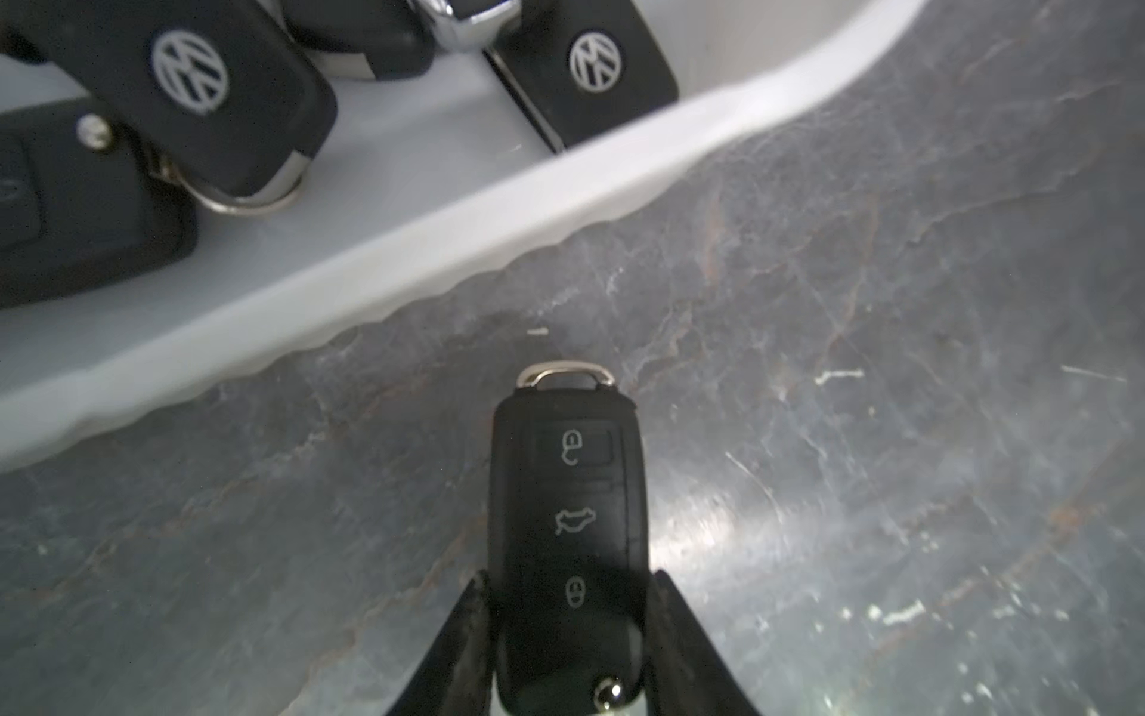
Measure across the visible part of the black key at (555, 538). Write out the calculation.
Real size ≈ 3.4 cm
Edges: (489, 538), (647, 538)
Size in pixels = 647 − 489 = 158 px
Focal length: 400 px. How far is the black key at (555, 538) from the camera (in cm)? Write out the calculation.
Depth = focal length × real size ÷ size in pixels = 400 × 3.4 ÷ 158 = 8.6 cm
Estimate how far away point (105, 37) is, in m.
0.074
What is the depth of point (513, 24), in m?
0.084
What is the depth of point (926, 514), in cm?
12.4
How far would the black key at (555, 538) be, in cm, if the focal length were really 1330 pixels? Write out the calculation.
Depth = focal length × real size ÷ size in pixels = 1330 × 3.4 ÷ 158 = 28.6 cm
